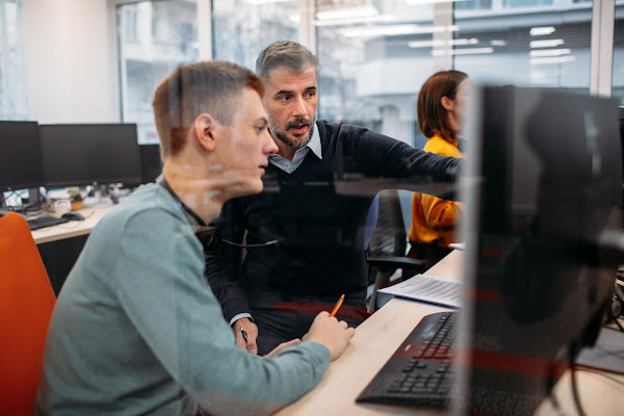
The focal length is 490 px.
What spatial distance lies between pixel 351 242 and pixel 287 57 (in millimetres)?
495

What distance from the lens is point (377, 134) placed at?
1.43 m

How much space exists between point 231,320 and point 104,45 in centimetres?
156

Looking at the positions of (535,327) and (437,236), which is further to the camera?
(437,236)

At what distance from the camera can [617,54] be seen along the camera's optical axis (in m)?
2.09

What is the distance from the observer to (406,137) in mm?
1495

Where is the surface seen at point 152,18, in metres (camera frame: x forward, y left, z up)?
(1.54, 0.51, 0.60)

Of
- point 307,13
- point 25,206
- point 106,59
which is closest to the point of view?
point 106,59

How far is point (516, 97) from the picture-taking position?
0.47 meters

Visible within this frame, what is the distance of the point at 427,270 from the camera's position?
60.5 inches

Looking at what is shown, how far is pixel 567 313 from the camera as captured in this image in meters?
0.60

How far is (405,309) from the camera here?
1172mm

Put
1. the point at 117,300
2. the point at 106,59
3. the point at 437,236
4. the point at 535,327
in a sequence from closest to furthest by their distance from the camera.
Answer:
the point at 535,327, the point at 117,300, the point at 437,236, the point at 106,59

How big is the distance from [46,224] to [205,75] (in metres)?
2.00

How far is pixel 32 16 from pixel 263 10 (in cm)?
95

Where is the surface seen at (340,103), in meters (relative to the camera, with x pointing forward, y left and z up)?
(2.03, -0.12, 0.44)

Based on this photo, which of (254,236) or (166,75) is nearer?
(166,75)

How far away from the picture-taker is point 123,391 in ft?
2.41

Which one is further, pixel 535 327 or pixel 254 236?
pixel 254 236

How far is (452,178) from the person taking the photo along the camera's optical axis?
3.47ft

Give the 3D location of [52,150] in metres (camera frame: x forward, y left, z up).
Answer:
(2.83, 1.51, 0.34)

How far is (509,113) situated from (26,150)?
2790 millimetres

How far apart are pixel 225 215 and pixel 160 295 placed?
0.94 feet
